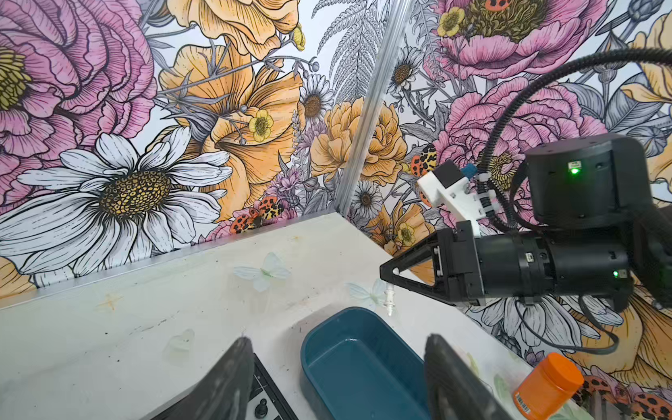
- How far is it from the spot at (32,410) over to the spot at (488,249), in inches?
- The distance separating the spot at (32,410) and the spot at (488,249) is roughly 20.5 inches.
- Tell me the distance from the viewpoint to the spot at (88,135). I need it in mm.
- The camera is separated from the spot at (88,135) by 398 millimetres.
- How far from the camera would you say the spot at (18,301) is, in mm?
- Along the camera's viewing axis, the spot at (18,301) is 420 millimetres out.
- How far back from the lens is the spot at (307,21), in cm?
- Along the camera's viewing axis, the spot at (307,21) is 54.3 centimetres out.
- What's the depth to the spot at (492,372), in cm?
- The spot at (492,372) sits 53.6 centimetres from the camera.
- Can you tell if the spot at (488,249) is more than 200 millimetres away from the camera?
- yes
